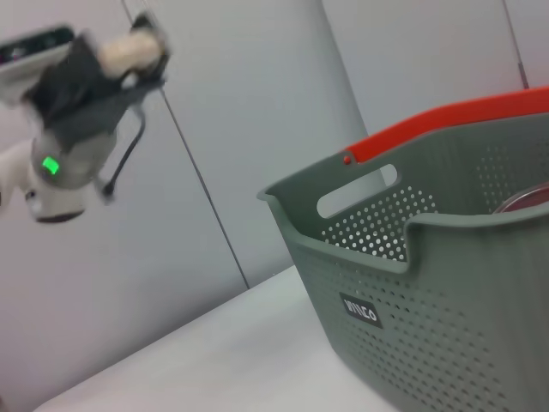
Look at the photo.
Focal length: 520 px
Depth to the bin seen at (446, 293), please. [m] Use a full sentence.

The camera is separated from the bin seen at (446, 293) by 0.295 m.

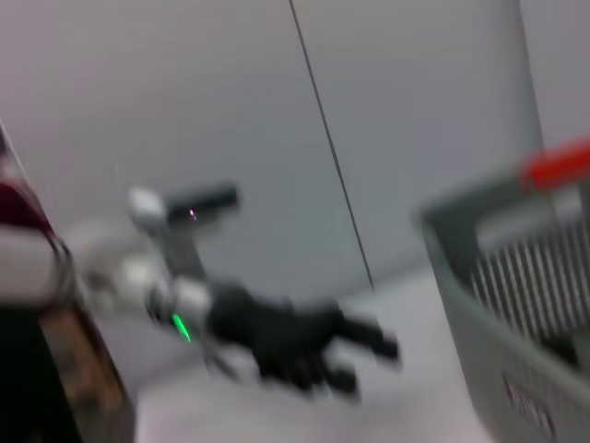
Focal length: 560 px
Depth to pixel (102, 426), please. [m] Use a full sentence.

The camera is separated from pixel (102, 426) by 1.795 m.

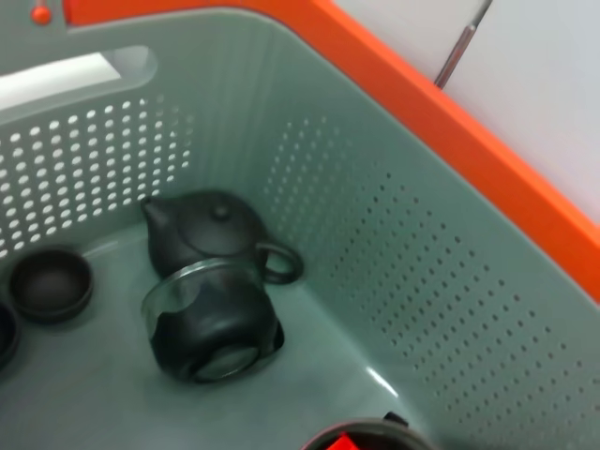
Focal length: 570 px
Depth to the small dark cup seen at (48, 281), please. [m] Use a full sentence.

The camera is separated from the small dark cup seen at (48, 281) by 0.355 m.

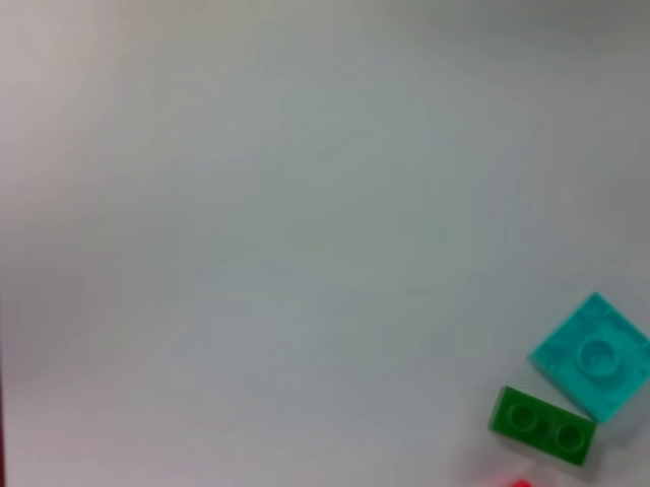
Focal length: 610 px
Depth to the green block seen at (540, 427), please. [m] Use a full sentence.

The camera is separated from the green block seen at (540, 427) by 0.210 m.

